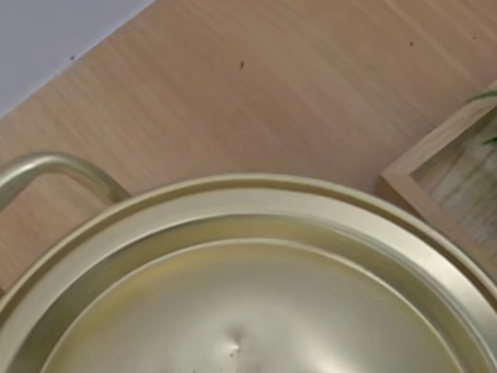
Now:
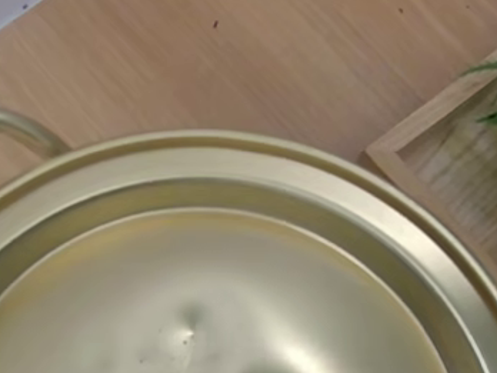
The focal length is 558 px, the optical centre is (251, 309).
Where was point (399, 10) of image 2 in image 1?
[409, 44]
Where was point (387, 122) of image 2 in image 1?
[402, 147]
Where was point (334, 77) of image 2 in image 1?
[351, 108]
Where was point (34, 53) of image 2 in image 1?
[81, 98]
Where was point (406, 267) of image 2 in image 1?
[414, 278]
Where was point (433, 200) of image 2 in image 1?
[444, 217]
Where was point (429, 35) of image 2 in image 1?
[438, 65]
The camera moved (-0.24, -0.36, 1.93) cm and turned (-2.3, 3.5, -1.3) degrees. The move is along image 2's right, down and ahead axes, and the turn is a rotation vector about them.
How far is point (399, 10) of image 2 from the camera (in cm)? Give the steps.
Match in image 1: (409, 44)
Lens distortion: small
Corrected for the turn = (409, 44) rotated by (2.3, -3.5, 1.3) degrees = (382, 24)
Disparity in x = 382 - 399 = -17 px
Pixels from centre = 382 - 251 = 131 px
Depth = (focal length · move right - pixels from centre · move ahead) / disparity = (558 · (-0.24) - 131 · 1.93) / (-17) = (-133.92 - 252.83) / (-17) = -386.75 / (-17) = 22.8 cm
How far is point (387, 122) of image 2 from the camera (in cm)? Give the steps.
Match in image 1: (402, 147)
Lens distortion: small
Corrected for the turn = (402, 147) rotated by (2.3, -3.5, 1.3) degrees = (371, 128)
Disparity in x = 371 - 387 = -16 px
Pixels from centre = 371 - 251 = 120 px
Depth = (focal length · move right - pixels from centre · move ahead) / disparity = (558 · (-0.24) - 120 · 1.93) / (-16) = (-133.92 - 231.6) / (-16) = -365.52 / (-16) = 22.8 cm
